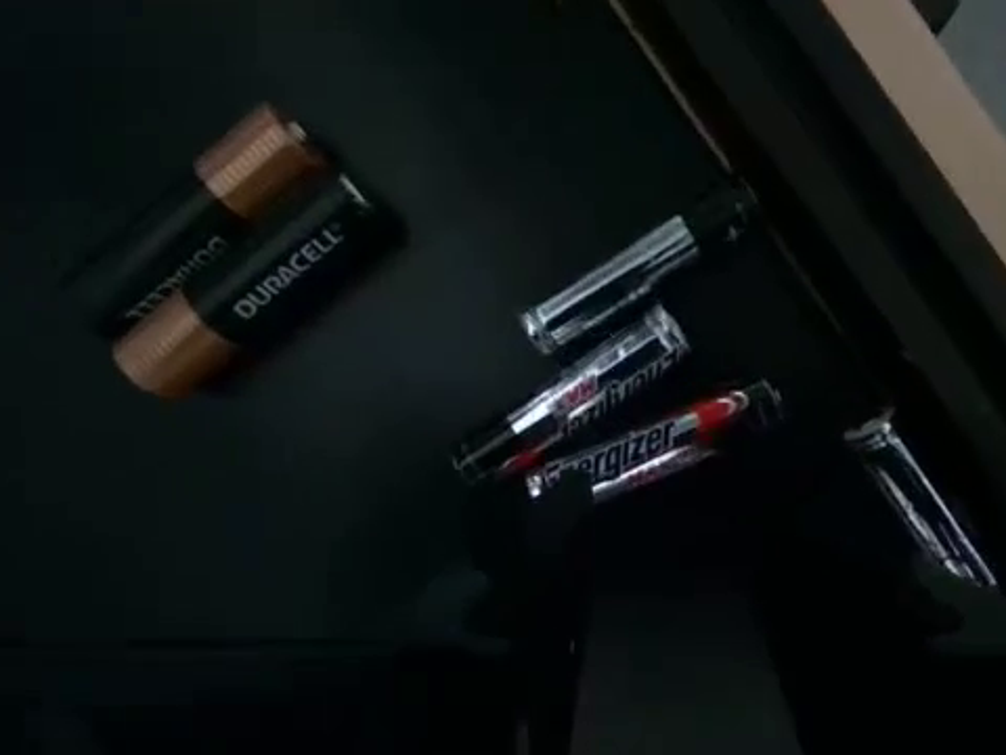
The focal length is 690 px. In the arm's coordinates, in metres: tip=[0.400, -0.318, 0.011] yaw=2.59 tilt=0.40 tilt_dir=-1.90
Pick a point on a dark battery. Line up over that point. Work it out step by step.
Dark battery: at (633, 357)
Going straight down, the gripper lands at: (665, 489)
Gap right in the image ≈ -0.006 m
Gap up in the image ≈ 0.022 m
Image right, in the arm's axes = (cos(yaw), sin(yaw)) = (cos(2.59), sin(2.59)) = (-0.852, 0.524)
Image up, in the arm's axes = (-sin(yaw), cos(yaw)) = (-0.524, -0.852)
Move = gap right · image right + gap up · image up = -0.006 · (-0.852, 0.524) + 0.022 · (-0.524, -0.852) = (-0.006, -0.022) m
Target = tip + move = (0.400, -0.318) + (-0.006, -0.022) = (0.394, -0.340) m
Distance to move = √((-0.006)² + (-0.022)²) = 0.023 m
Lined up before the move (within 0.02 m)? 0.023 ≥ 0.02, so no
